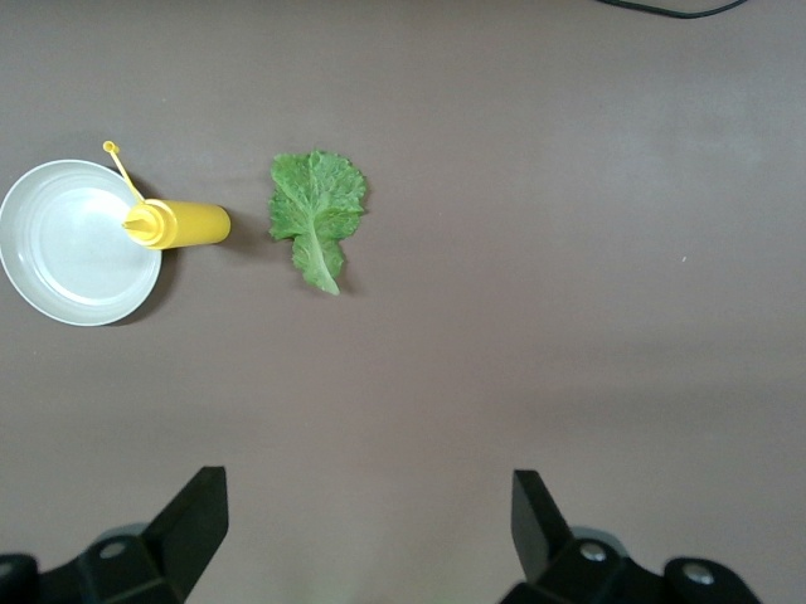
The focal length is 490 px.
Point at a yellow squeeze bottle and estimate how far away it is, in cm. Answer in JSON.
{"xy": [158, 223], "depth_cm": 44.7}
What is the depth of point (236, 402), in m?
0.628
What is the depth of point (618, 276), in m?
0.589
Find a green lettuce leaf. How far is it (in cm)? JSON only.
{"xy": [315, 206], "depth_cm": 56.8}
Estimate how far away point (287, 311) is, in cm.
60.9
